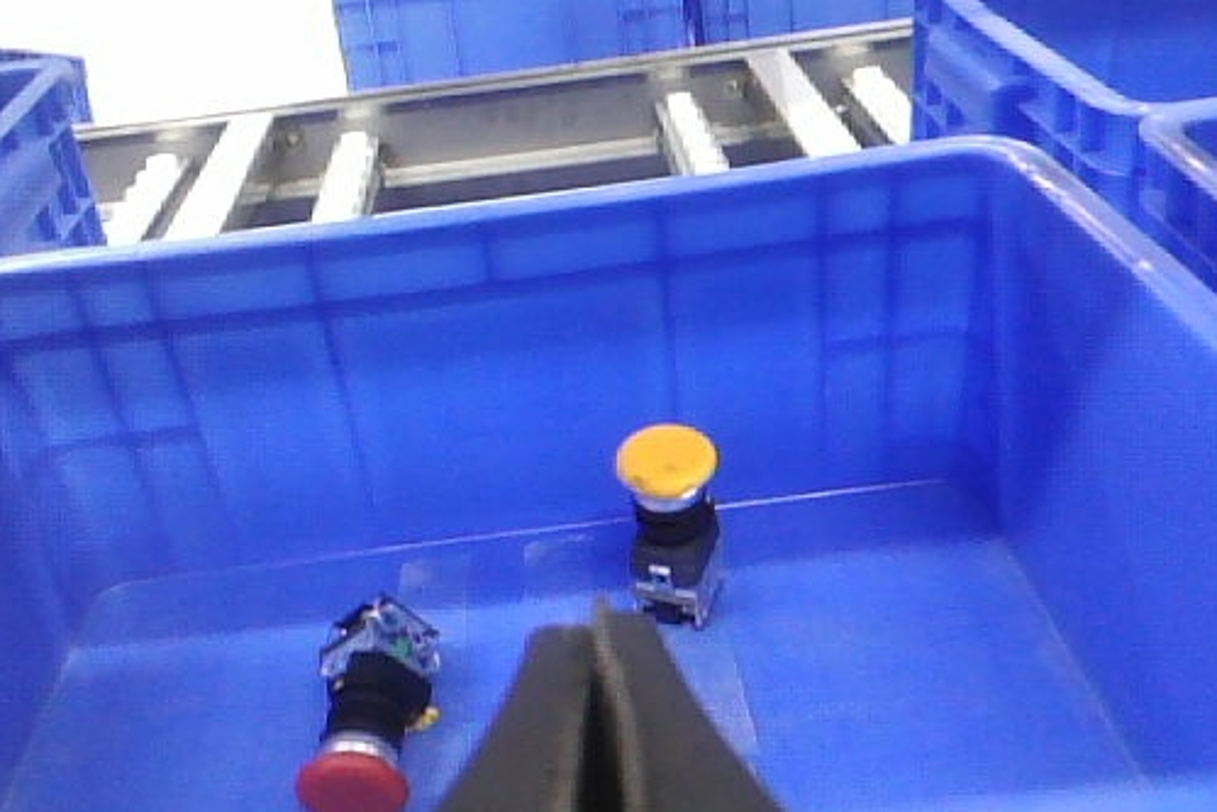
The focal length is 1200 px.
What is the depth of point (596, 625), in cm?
11.0
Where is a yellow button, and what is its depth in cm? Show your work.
Location: (667, 459)
Endpoints: (618, 462), (715, 462)
Apparent span = 715 − 618 = 97 px
Actual span ≈ 3.7 cm
Distance = focal length × actual span ÷ apparent span = 1200 × 3.7 ÷ 97 = 45.8 cm
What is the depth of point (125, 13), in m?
2.116
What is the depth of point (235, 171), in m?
1.005
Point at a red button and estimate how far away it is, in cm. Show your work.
Location: (352, 788)
Endpoints: (299, 779), (406, 800)
Apparent span = √((406 − 299)² + (800 − 779)²) = 109 px
Actual span ≈ 3.8 cm
Distance = focal length × actual span ÷ apparent span = 1200 × 3.8 ÷ 109 = 41.8 cm
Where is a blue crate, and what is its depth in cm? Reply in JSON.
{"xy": [574, 6], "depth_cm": 148.4}
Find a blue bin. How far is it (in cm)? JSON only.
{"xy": [1025, 647], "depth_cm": 46.5}
